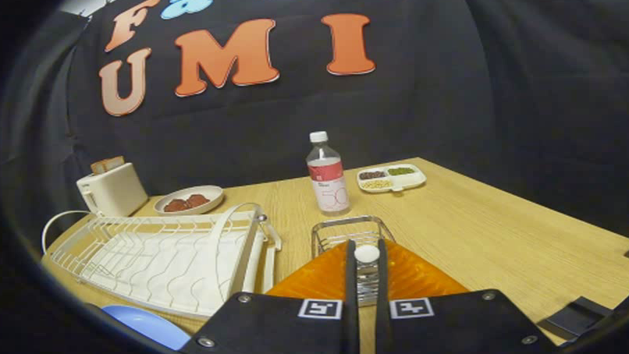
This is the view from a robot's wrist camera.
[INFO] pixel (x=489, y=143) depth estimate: 30.8 inches
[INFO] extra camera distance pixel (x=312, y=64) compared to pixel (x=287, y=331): 23.8 inches
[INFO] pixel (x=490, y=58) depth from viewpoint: 25.4 inches
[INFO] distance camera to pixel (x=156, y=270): 13.1 inches
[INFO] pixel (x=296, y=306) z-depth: 3.0 inches
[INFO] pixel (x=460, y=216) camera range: 14.9 inches
